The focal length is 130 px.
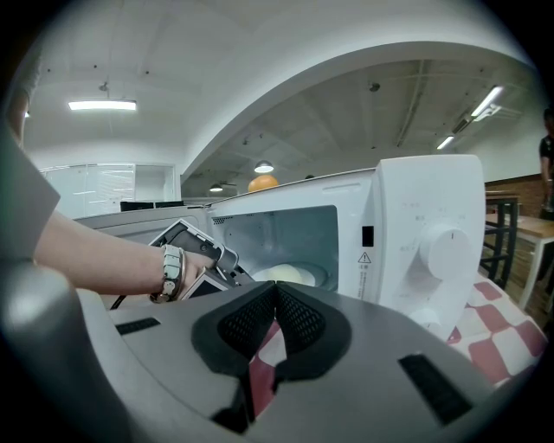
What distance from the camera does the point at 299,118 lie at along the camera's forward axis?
8.904ft

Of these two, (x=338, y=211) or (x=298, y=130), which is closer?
(x=338, y=211)

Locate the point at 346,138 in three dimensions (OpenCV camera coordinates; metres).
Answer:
(2.160, -2.583, 3.434)

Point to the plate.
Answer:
(293, 273)

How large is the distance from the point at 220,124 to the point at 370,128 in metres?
3.94

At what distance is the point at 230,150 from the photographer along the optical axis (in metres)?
3.53

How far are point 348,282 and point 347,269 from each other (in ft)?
0.06

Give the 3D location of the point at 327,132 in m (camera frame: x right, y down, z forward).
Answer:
(1.444, -2.541, 3.253)

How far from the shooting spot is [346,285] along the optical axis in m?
0.14

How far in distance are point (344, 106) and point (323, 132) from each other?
1.05m

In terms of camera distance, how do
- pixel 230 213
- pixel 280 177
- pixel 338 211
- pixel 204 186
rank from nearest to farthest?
pixel 338 211, pixel 230 213, pixel 204 186, pixel 280 177

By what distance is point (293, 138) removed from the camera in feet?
11.43

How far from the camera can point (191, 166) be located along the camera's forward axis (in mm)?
2384

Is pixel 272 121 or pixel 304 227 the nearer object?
pixel 304 227

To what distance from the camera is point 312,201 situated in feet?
0.51

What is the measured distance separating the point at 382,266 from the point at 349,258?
4.3 cm

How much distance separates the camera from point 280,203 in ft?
0.60

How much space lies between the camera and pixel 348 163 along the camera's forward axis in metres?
4.39
